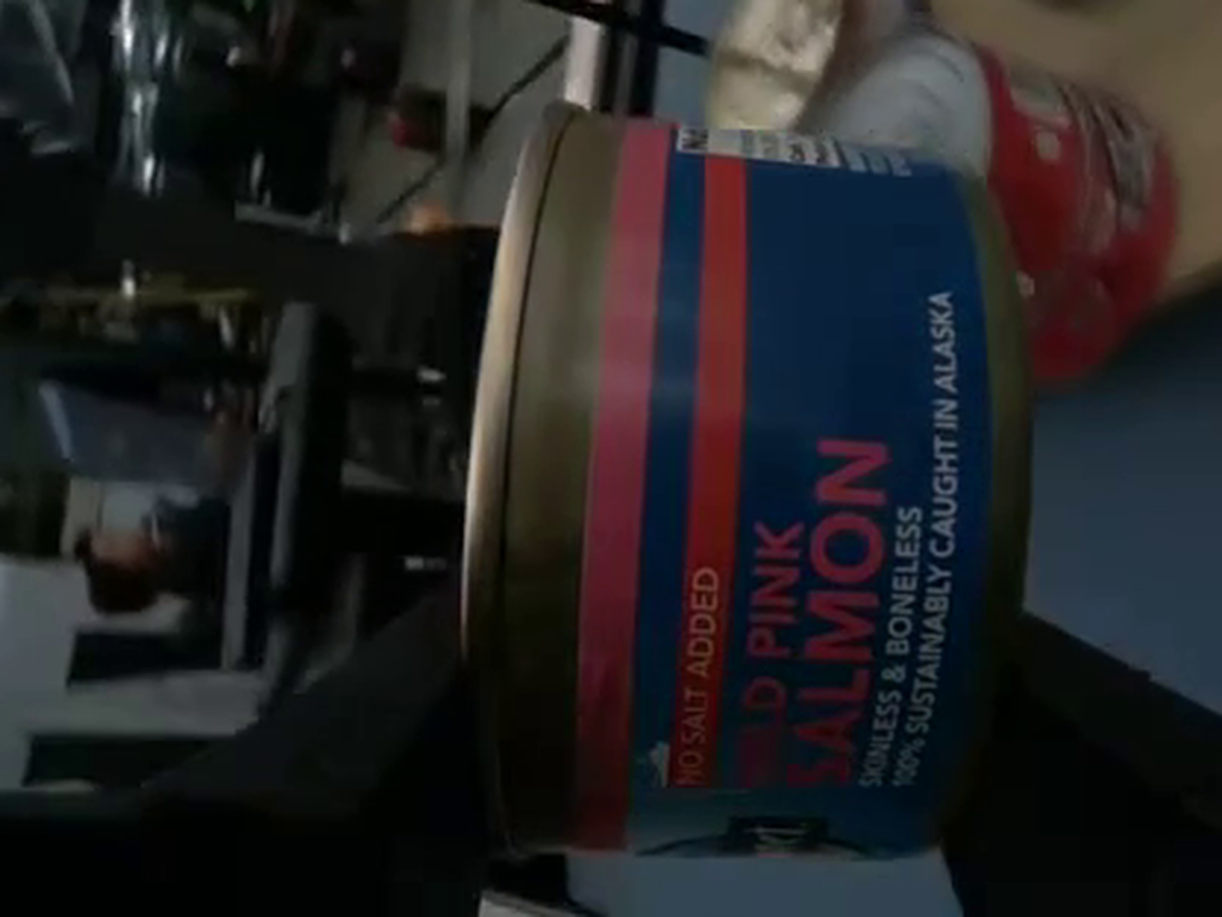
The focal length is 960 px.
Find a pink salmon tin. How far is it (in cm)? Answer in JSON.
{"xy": [744, 495], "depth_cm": 7.3}
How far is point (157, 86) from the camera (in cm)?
422.8
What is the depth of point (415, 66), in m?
4.574
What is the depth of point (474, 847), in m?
0.086
